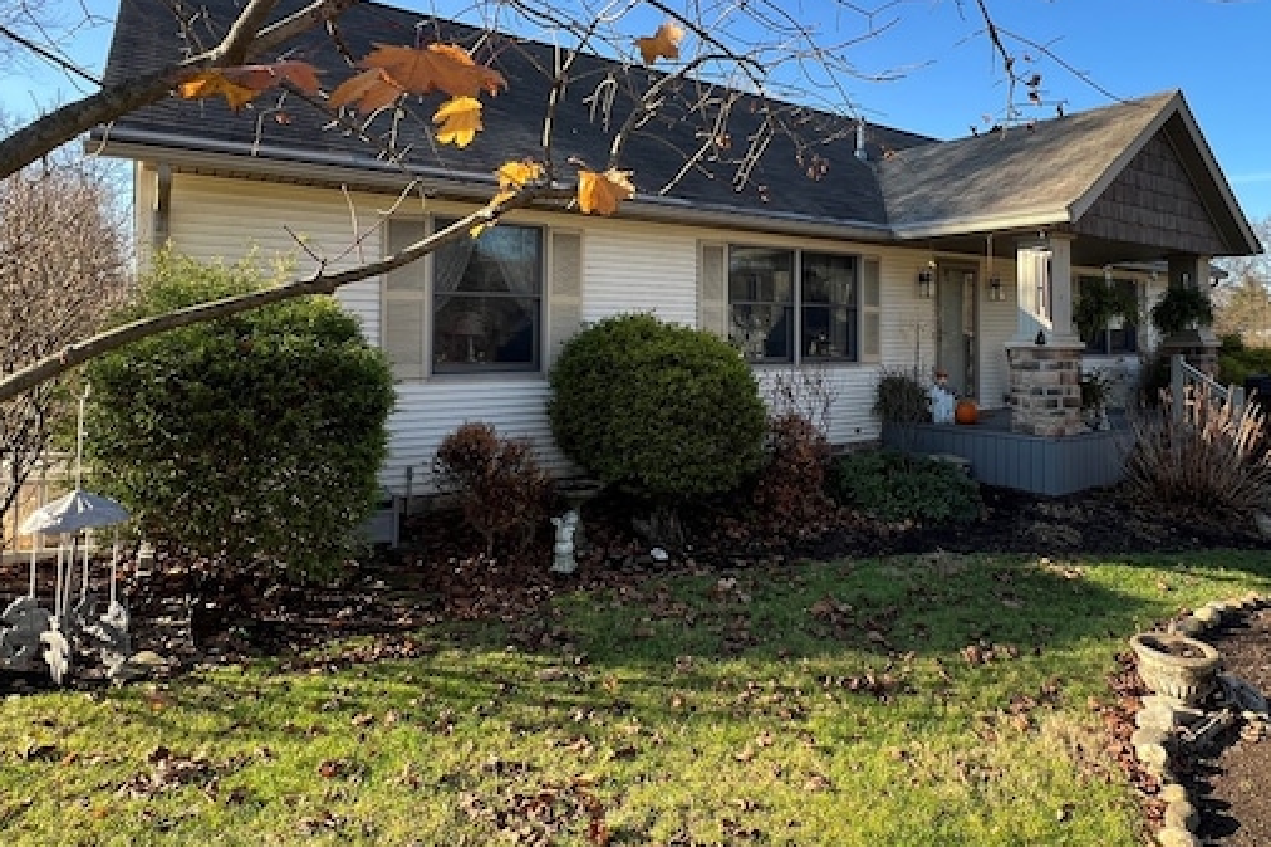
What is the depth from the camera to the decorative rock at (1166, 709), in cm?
397.1
